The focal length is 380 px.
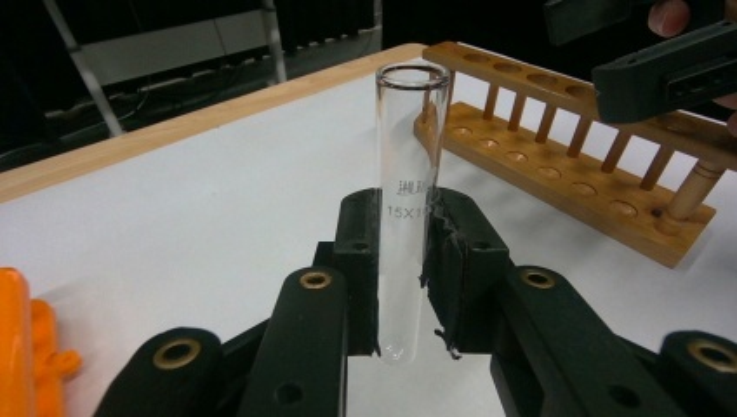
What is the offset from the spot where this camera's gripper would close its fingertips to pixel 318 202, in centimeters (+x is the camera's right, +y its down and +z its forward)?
(-5.0, -1.3, 19.6)

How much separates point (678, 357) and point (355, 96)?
1.427 ft

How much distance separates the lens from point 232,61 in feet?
6.859

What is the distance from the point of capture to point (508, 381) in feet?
0.224

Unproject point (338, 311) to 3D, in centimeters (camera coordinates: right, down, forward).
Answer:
(-0.5, 1.7, 6.4)

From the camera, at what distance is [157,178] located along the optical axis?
0.337 m

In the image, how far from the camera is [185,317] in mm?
230

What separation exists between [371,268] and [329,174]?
0.267 meters

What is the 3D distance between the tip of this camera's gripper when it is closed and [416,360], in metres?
0.121

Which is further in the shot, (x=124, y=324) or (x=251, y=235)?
(x=251, y=235)

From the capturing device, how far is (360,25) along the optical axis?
2493mm

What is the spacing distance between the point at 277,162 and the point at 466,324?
30.2 cm

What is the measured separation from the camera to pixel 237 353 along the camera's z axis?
0.065m

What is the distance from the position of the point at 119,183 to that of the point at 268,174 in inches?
5.17

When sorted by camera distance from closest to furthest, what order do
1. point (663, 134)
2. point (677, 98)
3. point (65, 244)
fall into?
point (677, 98) → point (663, 134) → point (65, 244)

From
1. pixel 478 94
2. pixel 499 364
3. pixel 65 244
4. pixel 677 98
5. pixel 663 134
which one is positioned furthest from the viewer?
pixel 478 94

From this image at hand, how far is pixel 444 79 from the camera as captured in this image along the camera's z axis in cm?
7.5

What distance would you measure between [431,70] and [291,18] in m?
2.385

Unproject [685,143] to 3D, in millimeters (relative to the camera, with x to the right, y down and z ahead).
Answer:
(184, -38, 217)

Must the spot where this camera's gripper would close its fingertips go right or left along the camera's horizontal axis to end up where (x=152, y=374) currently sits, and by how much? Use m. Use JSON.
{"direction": "left", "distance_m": 0.040}

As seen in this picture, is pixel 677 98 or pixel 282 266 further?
pixel 282 266

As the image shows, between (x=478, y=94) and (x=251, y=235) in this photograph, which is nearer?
(x=251, y=235)

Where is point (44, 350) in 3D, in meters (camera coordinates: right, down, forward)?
(-0.167, 0.073, 0.193)

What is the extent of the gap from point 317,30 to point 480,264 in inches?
98.92

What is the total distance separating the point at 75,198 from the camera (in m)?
0.316

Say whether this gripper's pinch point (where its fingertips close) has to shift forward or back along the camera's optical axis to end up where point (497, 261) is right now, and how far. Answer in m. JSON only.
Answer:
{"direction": "back", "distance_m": 0.040}

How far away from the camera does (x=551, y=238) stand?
0.274 meters
